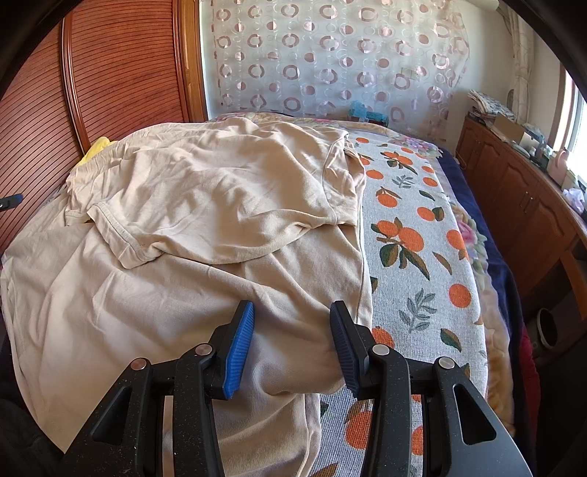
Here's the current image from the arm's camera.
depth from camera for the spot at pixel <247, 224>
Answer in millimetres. 177 mm
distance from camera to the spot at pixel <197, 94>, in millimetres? 1643 mm
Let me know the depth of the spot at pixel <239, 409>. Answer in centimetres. 9.8 cm
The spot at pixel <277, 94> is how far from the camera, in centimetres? 167.9 cm
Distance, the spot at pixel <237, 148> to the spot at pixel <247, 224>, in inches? 6.0 in
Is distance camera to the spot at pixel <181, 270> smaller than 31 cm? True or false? True
